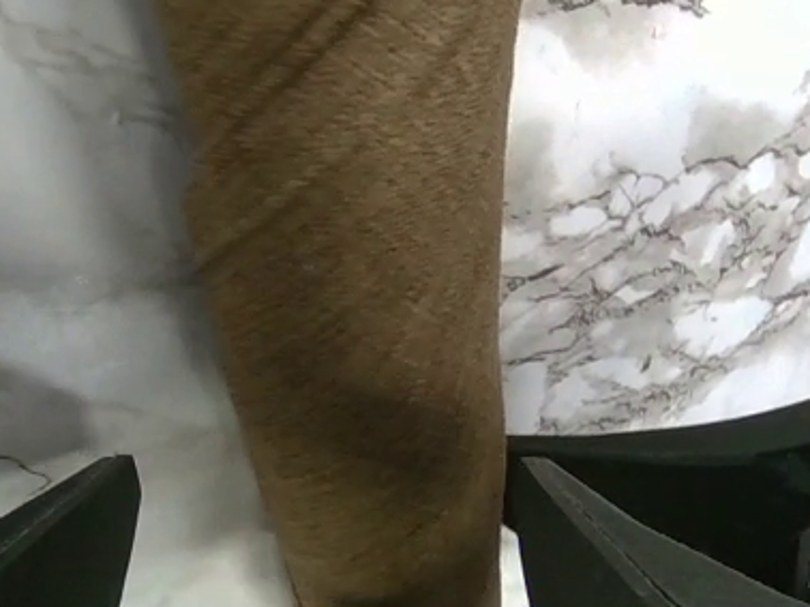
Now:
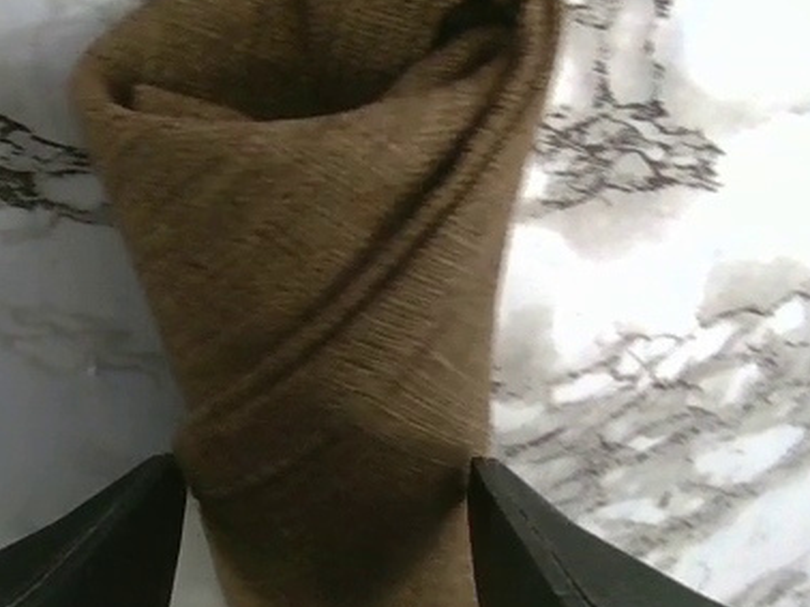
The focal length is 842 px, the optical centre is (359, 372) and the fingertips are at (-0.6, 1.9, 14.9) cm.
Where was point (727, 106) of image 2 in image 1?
out of view
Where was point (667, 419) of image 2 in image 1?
[652, 271]
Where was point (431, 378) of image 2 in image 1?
[456, 90]
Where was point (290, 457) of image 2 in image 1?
[315, 169]
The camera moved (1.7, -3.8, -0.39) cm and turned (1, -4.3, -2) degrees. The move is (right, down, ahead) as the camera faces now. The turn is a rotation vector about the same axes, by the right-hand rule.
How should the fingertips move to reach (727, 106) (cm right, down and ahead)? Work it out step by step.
Match in image 1: out of view, so can't triangulate
Depth ≈ 19.8 cm
Right of the camera = (x - centre x) · depth / focal length = (727 - 359) · 19.8 / 842 = 8.7 cm
Down from the camera = (y - centre y) · depth / focal length = (106 - 372) · 19.8 / 842 = -6.3 cm
Offset = (right, down, depth) - fingertips = (8.7, -6.3, 19.8) - (-0.6, 1.9, 14.9) = (9.3, -8.2, 4.9) cm
Between the fingers? no
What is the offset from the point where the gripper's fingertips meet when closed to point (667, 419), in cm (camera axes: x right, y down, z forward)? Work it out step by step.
Match in image 1: (652, 271)
Lens distortion: small
With the camera's turn undone = (652, 271) rotated by (-1, 4.3, 2) degrees = (727, 295)
Shift in y = 295 - 419 = -124 px
Pixels from centre = 295 - 372 = -77 px
Depth = (focal length · move down - pixels from centre · move ahead) / shift = (842 · (-3.8) - (-77) · (-0.39)) / (-124) = (-3199.6 - 30.03) / (-124) = -3229.63 / (-124) = 26.0 cm
Right of the camera = (x - centre x) · depth / focal length = (667 - 359) · 26.0 / 842 = 9.5 cm
Down from the camera = (y - centre y) · depth / focal length = (419 - 372) · 26.0 / 842 = 1.5 cm
Offset = (right, down, depth) - fingertips = (9.5, 1.5, 26.0) - (-0.6, 1.9, 14.9) = (10.1, -0.4, 11.1) cm
Between the fingers? no
